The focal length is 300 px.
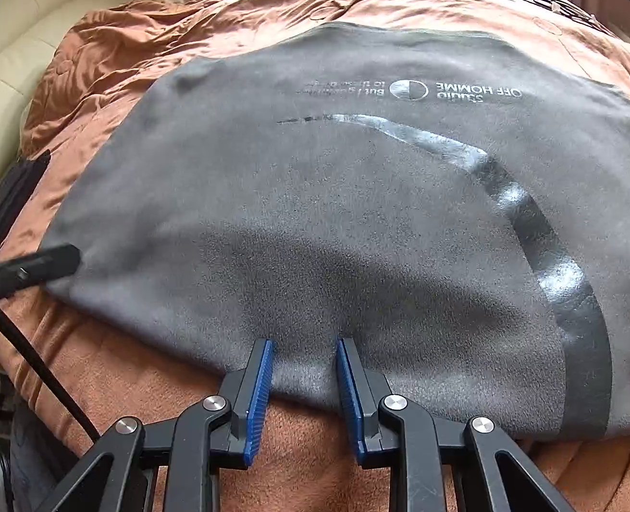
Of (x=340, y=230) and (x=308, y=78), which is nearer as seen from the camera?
(x=340, y=230)

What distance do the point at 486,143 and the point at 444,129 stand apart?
0.026 meters

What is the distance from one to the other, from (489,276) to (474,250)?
0.044 ft

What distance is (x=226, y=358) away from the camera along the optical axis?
4.63 inches

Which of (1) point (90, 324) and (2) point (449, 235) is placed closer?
(2) point (449, 235)

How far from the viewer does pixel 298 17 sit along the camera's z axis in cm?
39.4

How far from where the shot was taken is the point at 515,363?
9.1 centimetres

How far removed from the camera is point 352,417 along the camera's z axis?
0.077 metres

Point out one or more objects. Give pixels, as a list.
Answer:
- cream headboard (9, 82)

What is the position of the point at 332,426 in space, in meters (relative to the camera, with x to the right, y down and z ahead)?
(0.007, 0.066, 0.105)

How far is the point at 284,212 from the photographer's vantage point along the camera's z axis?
14.7cm

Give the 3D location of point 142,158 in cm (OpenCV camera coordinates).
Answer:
(-13.6, -8.0, 20.7)

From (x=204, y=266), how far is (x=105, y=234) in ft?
0.320

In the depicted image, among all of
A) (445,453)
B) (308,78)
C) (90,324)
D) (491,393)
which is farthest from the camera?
(308,78)

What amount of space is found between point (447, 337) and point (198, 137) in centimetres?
20.2

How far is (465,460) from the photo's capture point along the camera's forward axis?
0.060m

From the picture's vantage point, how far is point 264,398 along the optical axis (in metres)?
0.092

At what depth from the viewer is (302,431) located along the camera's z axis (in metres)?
0.107
